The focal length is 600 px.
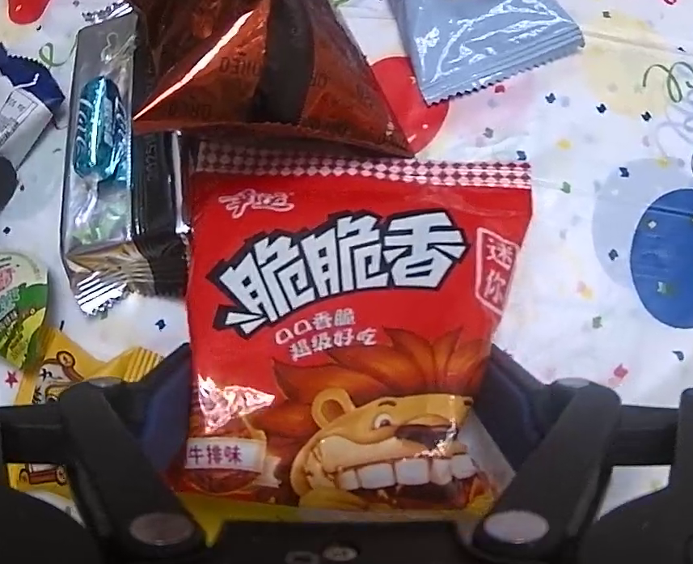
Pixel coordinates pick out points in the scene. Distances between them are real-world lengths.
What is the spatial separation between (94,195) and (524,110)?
0.14 meters

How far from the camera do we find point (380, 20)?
20.6cm

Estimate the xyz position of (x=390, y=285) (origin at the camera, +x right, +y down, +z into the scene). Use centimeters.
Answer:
(1.0, 0.1, 13.8)

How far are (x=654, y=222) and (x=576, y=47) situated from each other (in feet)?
0.23

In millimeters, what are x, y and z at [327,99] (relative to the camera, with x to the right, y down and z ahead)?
(-5, -51, 164)

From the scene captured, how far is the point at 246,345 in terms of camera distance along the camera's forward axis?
136mm

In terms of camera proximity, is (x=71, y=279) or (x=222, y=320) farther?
(x=71, y=279)

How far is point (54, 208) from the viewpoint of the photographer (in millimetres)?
204

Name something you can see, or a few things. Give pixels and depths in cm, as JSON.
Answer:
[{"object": "green jelly cup", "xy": [11, 303], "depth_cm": 17.9}, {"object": "red lion bag", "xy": [355, 311], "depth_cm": 13.6}, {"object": "teal candy", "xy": [102, 133], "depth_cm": 17.7}, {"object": "brown foil bag", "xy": [242, 44], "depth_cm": 14.9}, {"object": "light-blue packet", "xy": [468, 4], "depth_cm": 18.9}]

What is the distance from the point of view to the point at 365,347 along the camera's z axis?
0.13 m

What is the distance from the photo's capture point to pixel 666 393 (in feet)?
0.52

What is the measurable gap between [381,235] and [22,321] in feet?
0.39

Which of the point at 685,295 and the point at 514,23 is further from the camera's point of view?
the point at 514,23

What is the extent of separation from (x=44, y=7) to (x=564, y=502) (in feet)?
0.93

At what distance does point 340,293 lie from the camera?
13.9 centimetres

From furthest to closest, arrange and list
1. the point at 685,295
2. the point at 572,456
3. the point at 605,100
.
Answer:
the point at 605,100, the point at 685,295, the point at 572,456

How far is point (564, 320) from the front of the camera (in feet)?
0.55

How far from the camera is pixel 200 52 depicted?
0.487 feet
